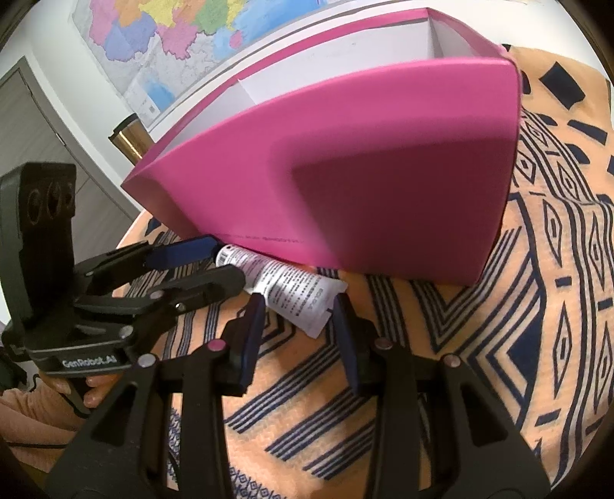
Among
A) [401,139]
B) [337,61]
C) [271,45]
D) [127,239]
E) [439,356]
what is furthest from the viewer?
[127,239]

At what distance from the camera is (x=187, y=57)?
328mm

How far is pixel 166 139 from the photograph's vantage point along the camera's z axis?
229 millimetres

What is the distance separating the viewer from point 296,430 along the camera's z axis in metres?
0.089

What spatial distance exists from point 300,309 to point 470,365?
0.094 metres

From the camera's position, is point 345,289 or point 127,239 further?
point 127,239

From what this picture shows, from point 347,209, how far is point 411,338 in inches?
2.70

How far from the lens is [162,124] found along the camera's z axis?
1.775 feet

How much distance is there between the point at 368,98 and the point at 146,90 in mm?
683

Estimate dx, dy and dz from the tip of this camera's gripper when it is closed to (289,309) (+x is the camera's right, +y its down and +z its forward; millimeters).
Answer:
(-6, 2, 1)

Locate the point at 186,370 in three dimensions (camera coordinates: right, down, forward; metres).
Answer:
(-0.036, 0.041, 0.061)

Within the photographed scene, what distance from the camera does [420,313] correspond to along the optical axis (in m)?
0.100

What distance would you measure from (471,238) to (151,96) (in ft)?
2.338

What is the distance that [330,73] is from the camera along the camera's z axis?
0.240 meters

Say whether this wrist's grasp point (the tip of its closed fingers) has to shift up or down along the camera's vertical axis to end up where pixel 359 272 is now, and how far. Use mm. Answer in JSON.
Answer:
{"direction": "up", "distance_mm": 18}

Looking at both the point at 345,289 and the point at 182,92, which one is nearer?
the point at 345,289

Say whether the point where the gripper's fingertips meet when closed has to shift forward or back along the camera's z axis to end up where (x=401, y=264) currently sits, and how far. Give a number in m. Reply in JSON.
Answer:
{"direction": "back", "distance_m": 0.024}

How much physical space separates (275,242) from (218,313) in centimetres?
7.5

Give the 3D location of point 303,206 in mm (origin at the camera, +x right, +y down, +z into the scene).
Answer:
(2, -14, 97)

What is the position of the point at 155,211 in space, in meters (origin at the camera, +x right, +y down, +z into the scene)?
(-0.140, -0.029, 0.201)

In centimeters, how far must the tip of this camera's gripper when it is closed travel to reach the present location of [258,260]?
4.2

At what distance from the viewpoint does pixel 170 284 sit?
0.105 metres

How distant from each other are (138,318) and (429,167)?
0.124 meters

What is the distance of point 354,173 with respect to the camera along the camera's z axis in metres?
0.070

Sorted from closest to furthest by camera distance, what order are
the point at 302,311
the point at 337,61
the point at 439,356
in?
the point at 439,356, the point at 302,311, the point at 337,61

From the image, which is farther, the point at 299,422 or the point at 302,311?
the point at 302,311

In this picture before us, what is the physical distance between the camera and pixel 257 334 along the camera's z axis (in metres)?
0.095
